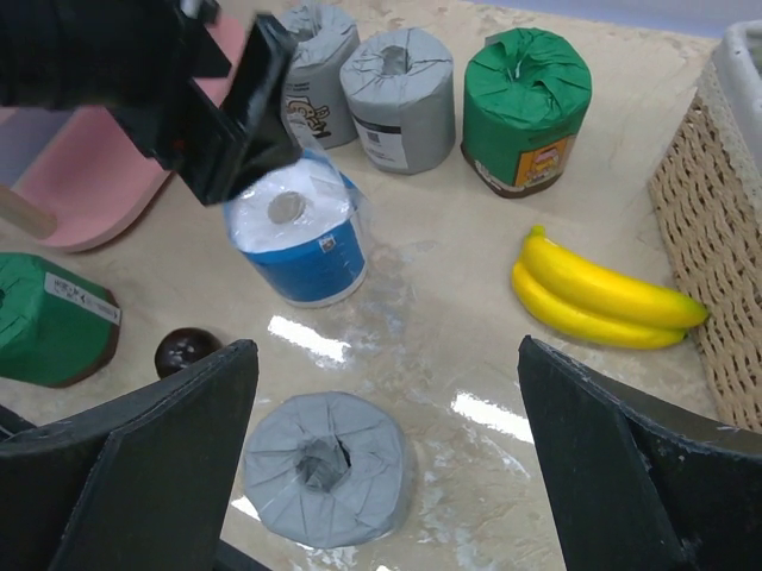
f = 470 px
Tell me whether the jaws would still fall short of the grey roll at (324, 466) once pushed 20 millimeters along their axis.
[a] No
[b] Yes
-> [b]
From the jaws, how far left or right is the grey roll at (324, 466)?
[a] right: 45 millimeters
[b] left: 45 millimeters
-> [b]
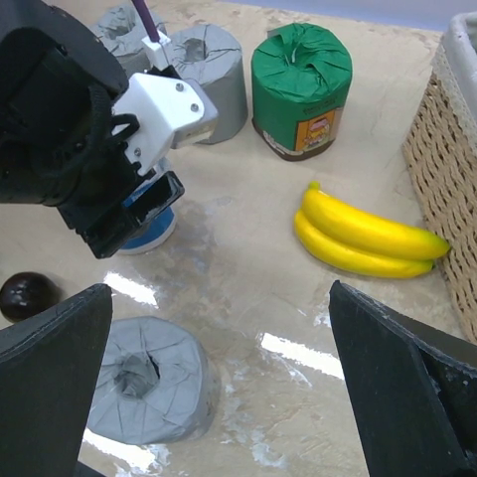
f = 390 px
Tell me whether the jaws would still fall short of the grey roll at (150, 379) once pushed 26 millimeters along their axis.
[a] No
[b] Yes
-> [b]
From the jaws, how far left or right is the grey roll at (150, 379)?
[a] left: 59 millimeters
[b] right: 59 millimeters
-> [a]
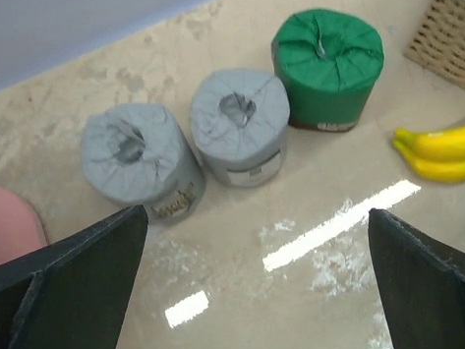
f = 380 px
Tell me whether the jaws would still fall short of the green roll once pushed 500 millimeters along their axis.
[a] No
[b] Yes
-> [a]
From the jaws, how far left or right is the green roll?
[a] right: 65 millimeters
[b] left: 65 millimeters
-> [a]
